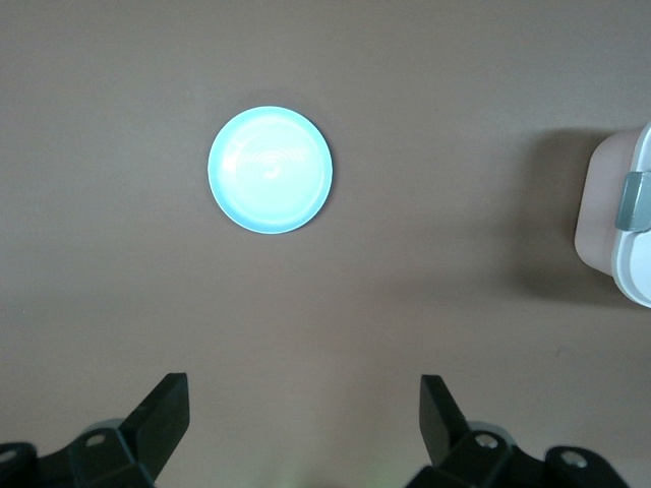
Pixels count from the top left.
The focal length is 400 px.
the box near x=623, y=239 lateral side: right
distance from camera to the box near x=623, y=239 (inches): 17.3
EE-frame vertical error the box near x=623, y=239 (inches): up by 1.9
